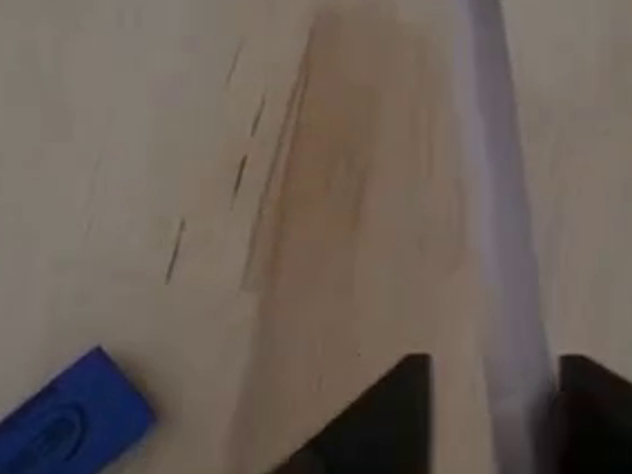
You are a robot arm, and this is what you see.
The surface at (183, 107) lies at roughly 7.0 inches from the camera.
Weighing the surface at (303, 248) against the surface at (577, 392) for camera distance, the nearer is the surface at (577, 392).
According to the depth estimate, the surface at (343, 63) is 7.0 inches from the camera.
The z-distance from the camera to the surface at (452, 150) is 6.8 inches.
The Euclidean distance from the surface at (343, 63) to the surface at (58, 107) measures 2.6 inches.
